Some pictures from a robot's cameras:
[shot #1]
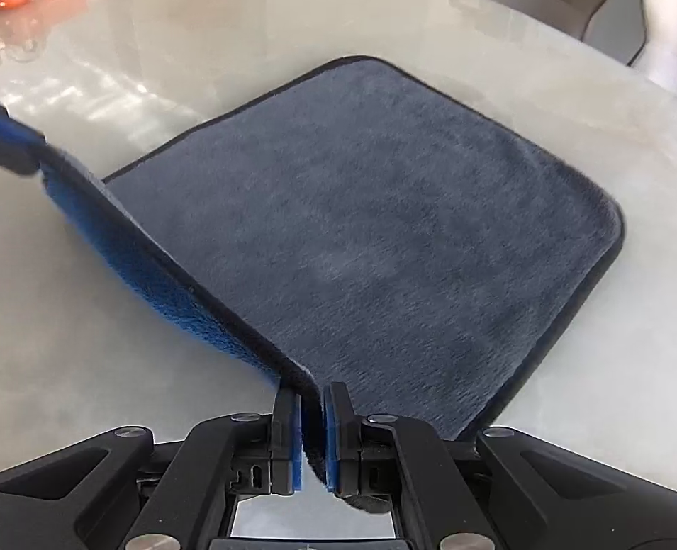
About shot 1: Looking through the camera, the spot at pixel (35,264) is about 29.4 cm away.
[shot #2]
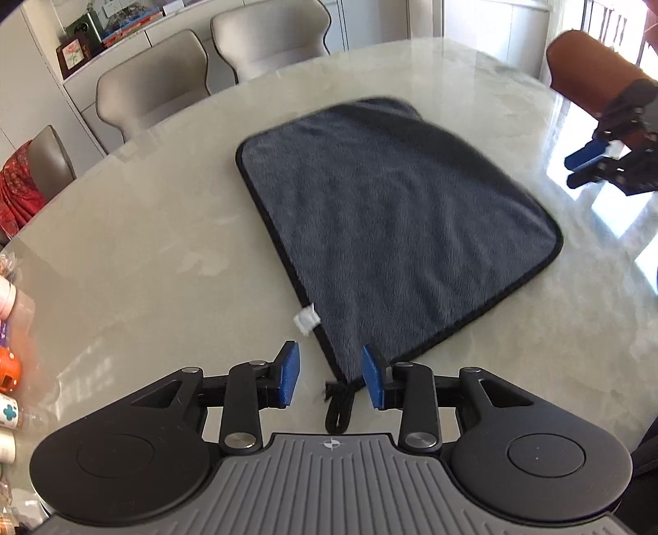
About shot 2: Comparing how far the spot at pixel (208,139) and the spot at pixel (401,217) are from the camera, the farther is the spot at pixel (208,139).
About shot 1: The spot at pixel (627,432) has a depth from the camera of 25.0 cm.
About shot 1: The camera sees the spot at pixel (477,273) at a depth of 30.2 cm.
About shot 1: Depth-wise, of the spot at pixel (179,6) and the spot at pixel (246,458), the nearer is the spot at pixel (246,458).
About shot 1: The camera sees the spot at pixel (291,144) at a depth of 36.7 cm.
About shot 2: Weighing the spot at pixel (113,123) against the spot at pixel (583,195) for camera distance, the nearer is the spot at pixel (583,195).
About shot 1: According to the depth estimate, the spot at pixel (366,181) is 34.6 cm from the camera.
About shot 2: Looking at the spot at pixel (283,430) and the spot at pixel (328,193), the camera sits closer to the spot at pixel (283,430).
